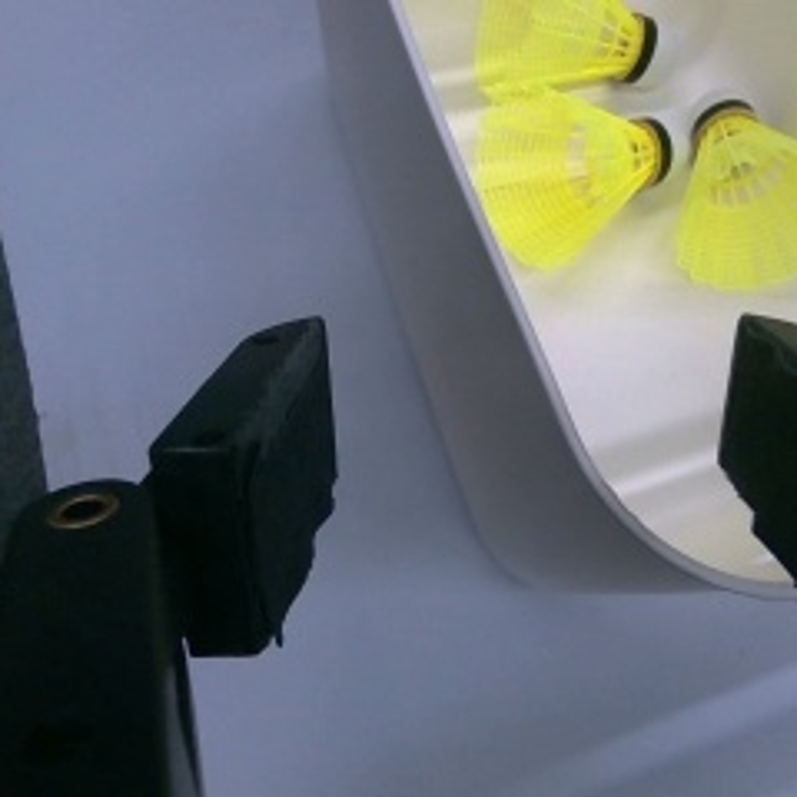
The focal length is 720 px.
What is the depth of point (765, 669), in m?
0.251
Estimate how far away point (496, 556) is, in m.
0.250
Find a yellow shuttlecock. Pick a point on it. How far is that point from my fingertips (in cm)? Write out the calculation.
Where the fingertips would meet: pixel (545, 411), depth ~ 11.2 cm
Yellow shuttlecock: pixel (772, 207), depth ~ 26.7 cm
Forward = object depth - fingertip depth = 26.7 - 11.2 = 15.5 cm
Right of the fingertips ~ 9.8 cm
Down from the fingertips ~ -7.3 cm
Straight-line distance = sqrt(forward**2 + right**2 + down**2) = sqrt(15.5**2 + 9.8**2 + (-7.3)**2) = 19.7 cm
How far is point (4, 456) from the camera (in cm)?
83.6
